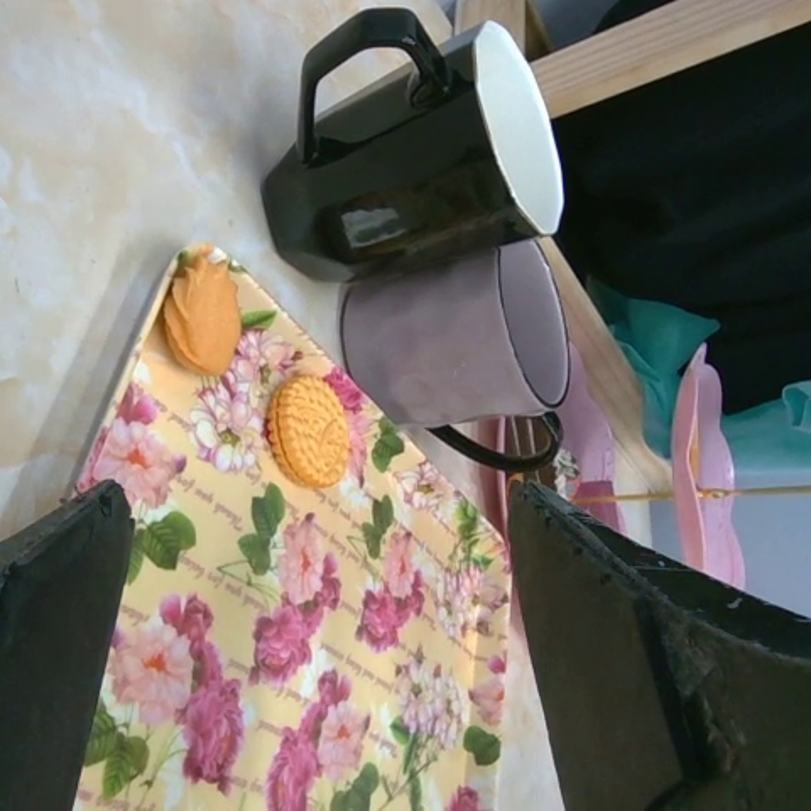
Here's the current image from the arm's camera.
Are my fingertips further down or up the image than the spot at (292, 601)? Up.
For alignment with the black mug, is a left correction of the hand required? No.
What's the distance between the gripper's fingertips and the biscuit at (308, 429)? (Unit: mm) 155
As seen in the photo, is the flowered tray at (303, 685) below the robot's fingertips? Yes.
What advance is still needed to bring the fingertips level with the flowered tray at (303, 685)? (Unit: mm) 20
